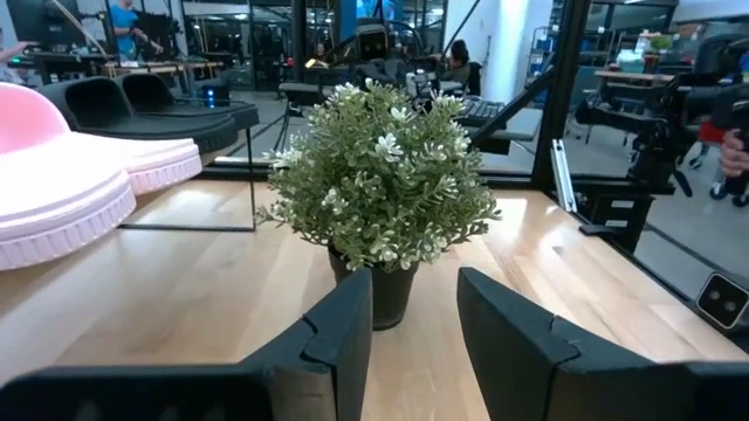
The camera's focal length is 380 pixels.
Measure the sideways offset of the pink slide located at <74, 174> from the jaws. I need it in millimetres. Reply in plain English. Approximately 170 mm left.
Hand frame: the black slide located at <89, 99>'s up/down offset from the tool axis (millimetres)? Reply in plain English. That's 37 mm up, gripper frame.
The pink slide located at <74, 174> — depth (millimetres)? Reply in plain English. 197 mm, roughly.
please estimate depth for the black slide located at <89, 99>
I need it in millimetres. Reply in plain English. It's roughly 351 mm from the lens.
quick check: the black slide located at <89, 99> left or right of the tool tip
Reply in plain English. Should be left.
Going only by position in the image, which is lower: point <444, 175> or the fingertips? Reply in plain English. The fingertips are lower in the image.
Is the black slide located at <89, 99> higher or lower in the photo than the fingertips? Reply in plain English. The black slide located at <89, 99> is higher in the photo.
